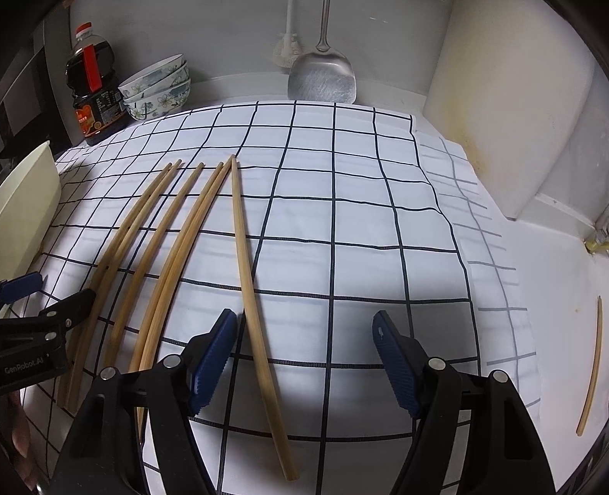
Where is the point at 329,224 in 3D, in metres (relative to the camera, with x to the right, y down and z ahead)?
(0.017, -0.016, 0.163)

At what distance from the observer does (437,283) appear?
0.14 metres

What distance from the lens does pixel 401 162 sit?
0.22m

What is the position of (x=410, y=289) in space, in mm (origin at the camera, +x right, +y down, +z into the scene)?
(65, 25, 134)

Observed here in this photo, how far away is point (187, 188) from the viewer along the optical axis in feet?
0.60

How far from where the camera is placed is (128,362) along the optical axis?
9.6cm

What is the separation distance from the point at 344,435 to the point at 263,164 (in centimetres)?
21.1

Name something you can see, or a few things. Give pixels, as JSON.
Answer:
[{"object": "pale board", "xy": [507, 124]}]

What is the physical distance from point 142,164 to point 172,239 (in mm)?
142

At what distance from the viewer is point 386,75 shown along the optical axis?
312mm

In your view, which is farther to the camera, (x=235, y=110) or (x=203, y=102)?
(x=203, y=102)

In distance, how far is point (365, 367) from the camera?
0.11 metres

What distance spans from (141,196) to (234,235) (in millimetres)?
113

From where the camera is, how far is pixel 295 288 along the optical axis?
13.4 centimetres

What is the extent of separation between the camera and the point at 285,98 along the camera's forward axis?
33.6 centimetres

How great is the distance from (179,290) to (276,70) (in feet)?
1.22

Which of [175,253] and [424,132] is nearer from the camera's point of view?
[175,253]

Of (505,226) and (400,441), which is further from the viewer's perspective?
(505,226)
